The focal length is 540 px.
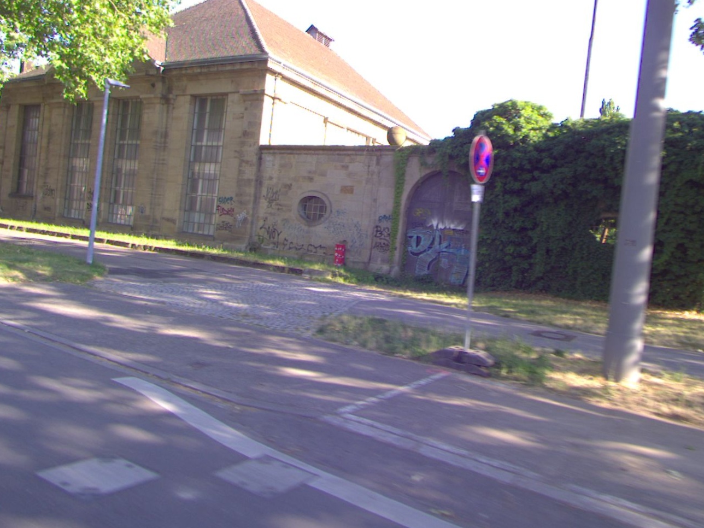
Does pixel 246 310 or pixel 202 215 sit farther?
pixel 202 215

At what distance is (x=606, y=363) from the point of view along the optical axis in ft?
21.9

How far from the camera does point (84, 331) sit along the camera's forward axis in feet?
26.5

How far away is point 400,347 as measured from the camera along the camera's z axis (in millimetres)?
7784

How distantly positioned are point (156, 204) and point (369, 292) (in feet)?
52.2

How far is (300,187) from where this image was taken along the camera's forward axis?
22.2 m

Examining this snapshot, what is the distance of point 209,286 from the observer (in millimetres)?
13928

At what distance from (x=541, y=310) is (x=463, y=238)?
5923 millimetres

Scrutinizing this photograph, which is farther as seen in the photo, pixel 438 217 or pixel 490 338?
pixel 438 217

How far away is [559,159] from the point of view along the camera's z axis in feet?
51.2

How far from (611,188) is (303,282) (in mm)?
9595

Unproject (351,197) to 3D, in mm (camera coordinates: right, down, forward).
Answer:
(2, -2449, 20783)

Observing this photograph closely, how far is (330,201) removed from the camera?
21342 millimetres

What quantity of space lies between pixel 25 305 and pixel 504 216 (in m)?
12.7

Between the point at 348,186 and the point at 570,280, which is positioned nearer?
the point at 570,280

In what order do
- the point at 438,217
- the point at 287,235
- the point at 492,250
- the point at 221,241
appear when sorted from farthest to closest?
the point at 221,241 > the point at 287,235 > the point at 438,217 > the point at 492,250

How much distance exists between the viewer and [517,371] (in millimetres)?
6642

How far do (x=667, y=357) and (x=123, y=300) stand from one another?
9752mm

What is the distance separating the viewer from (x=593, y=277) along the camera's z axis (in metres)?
15.5

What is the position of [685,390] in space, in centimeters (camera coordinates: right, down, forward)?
(411, 151, 633)

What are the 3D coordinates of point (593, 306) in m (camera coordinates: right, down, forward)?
(6.80, 1.16, 14.65)

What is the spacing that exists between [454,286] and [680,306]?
7.11 metres

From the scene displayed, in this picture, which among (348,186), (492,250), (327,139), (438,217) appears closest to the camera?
(492,250)
